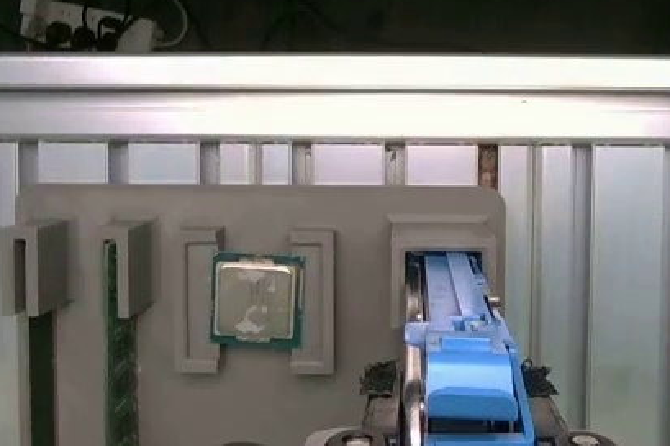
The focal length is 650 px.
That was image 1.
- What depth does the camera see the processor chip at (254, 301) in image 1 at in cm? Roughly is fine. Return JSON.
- {"estimate_cm": 26}
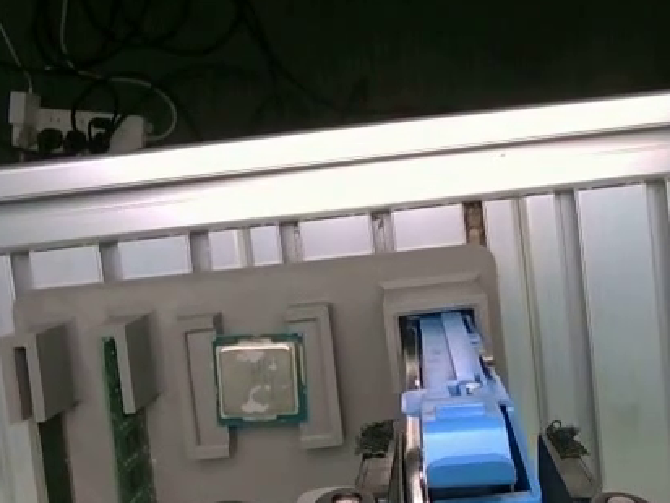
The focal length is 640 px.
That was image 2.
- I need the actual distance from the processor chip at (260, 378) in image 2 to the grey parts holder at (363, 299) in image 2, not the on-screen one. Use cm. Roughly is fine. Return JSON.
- {"estimate_cm": 5}
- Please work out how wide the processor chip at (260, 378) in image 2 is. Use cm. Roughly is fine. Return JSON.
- {"estimate_cm": 4}
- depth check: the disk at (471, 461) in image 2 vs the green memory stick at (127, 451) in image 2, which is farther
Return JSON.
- {"estimate": "green memory stick"}
